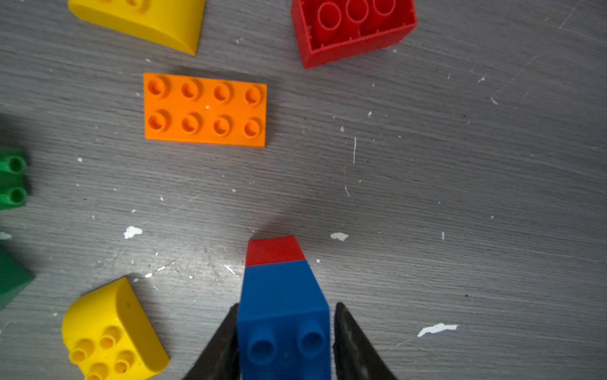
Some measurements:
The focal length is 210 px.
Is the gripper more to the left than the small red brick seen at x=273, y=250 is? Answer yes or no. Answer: no
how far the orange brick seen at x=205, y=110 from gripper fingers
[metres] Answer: Roughly 0.101 m.
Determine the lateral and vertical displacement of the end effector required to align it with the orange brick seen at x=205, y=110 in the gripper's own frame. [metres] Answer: Go 0.046 m to the left and 0.074 m up.
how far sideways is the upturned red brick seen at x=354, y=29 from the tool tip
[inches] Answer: My estimate is 1.3 in to the right.
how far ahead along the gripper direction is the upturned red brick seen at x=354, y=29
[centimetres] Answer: About 7.8 cm along the axis.
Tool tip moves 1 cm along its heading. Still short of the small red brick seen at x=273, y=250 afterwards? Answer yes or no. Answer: yes
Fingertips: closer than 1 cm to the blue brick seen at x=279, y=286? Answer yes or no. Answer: no
